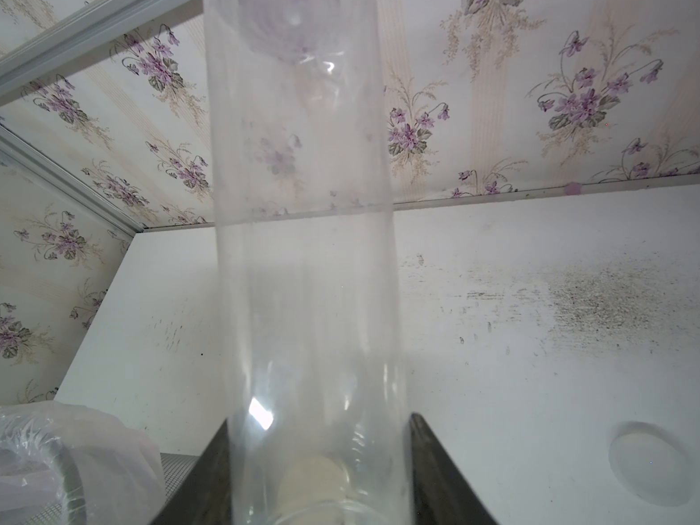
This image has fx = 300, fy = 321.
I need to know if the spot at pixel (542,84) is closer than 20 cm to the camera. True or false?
False
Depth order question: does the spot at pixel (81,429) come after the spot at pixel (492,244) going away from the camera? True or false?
False
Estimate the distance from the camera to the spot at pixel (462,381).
39.8 cm
